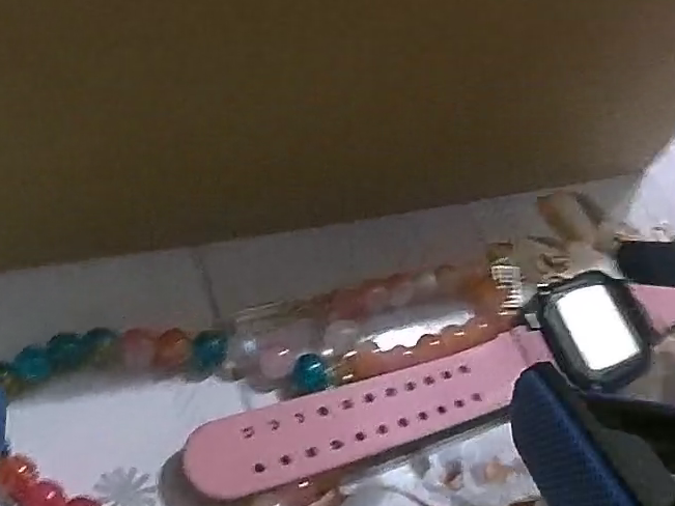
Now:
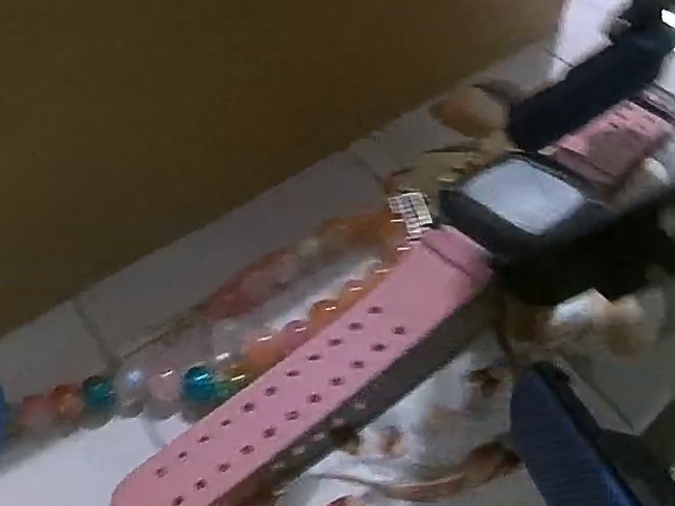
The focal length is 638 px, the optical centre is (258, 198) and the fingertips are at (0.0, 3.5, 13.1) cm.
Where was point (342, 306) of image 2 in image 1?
[441, 348]
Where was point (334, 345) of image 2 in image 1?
[427, 383]
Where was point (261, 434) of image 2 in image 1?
[352, 435]
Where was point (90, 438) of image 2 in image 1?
[184, 389]
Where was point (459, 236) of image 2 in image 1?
[541, 342]
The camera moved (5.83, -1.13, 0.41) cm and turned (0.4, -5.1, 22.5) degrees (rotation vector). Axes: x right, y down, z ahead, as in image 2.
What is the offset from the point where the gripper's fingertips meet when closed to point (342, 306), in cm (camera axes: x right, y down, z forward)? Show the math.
Match in image 1: (441, 348)
Lens distortion: small
With the camera's turn undone = (441, 348) rotated by (-0.4, 5.1, -22.5) degrees = (550, 262)
Shift in x = 550 - 342 = 208 px
Pixels from centre = 550 - 258 = 292 px
Depth = (focal length * move right - pixels from centre * move ahead) / shift = (638 * 5.83 - 292 * 0.41) / 208 = (3719.54 - 119.72) / 208 = 3599.82 / 208 = 17.3 cm
Right of the camera = (x - centre x) * depth / focal length = (342 - 258) * 17.3 / 638 = 2.3 cm
Down from the camera = (y - centre y) * depth / focal length = (306 - 198) * 17.3 / 638 = 2.9 cm
From the fingertips = (right, down, depth) - fingertips = (2.3, 2.9, 17.3) - (0.0, 3.5, 13.1) = (2.3, -0.6, 4.2) cm
Would the fingertips close on that exact spot? no
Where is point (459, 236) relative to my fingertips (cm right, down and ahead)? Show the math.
Match in image 1: (541, 342)
Lens distortion: too large to triangulate
Depth ~ 15.7 cm
Right of the camera ~ 5.1 cm
Down from the camera ~ 1.0 cm
From the fingertips = (right, down, depth) - fingertips = (5.1, 1.0, 15.7) - (0.0, 3.5, 13.1) = (5.1, -2.5, 2.6) cm
Would the fingertips close on that exact spot? no
